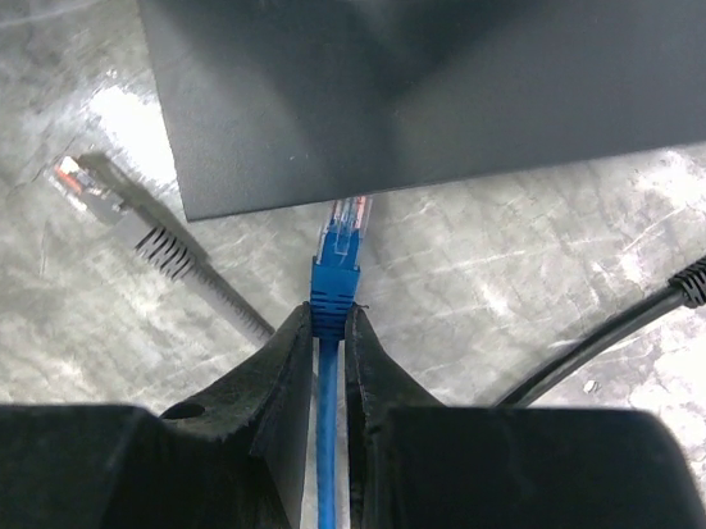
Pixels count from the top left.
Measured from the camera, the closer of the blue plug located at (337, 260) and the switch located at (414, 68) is the switch.
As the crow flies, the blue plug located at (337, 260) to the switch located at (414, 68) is 5.2 cm.
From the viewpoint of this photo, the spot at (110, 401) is 16.0 cm away.
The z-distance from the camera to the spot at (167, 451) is 3.5 cm.
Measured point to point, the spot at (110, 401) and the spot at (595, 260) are 16.1 cm apart.
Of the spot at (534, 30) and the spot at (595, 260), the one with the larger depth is the spot at (595, 260).
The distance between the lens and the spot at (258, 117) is 11.9 cm.
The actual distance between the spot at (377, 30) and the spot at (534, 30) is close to 3.6 cm.
